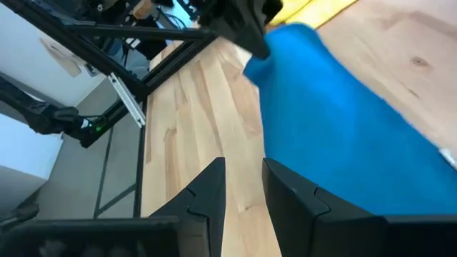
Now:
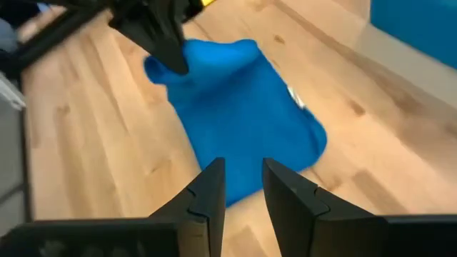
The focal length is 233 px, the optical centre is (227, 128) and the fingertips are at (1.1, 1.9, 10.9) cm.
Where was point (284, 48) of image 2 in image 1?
[429, 72]
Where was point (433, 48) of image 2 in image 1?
out of view
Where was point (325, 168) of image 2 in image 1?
out of view
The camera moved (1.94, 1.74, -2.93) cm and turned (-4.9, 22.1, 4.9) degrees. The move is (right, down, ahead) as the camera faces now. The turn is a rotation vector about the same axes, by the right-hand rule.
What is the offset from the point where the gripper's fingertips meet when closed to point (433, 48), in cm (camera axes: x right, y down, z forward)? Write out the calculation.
In image 1: out of view, so can't triangulate
Estimated depth ≈ 24.2 cm
Right of the camera ≈ 21.6 cm
Down from the camera ≈ -8.3 cm
From the fingertips = (right, down, depth) - fingertips = (21.6, -8.3, 24.2) - (1.1, 1.9, 10.9) = (20.5, -10.2, 13.3) cm
Between the fingers? no
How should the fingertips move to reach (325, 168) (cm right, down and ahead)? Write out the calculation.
In image 1: out of view, so can't triangulate
Estimated depth ≈ 24.1 cm
Right of the camera = (x - centre x) · depth / focal length = (325 - 227) · 24.1 / 233 = 10.1 cm
Down from the camera = (y - centre y) · depth / focal length = (168 - 128) · 24.1 / 233 = 4.1 cm
From the fingertips = (right, down, depth) - fingertips = (10.1, 4.1, 24.1) - (1.1, 1.9, 10.9) = (9.0, 2.2, 13.2) cm
Between the fingers? no
